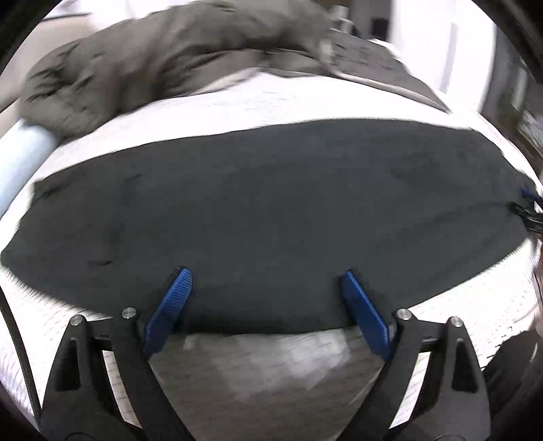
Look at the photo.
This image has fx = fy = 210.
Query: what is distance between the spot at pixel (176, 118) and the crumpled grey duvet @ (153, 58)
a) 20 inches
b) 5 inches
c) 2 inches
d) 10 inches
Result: d
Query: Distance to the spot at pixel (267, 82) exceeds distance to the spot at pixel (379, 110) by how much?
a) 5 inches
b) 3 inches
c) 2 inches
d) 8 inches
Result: a
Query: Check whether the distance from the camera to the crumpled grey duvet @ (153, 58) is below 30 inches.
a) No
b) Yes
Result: b
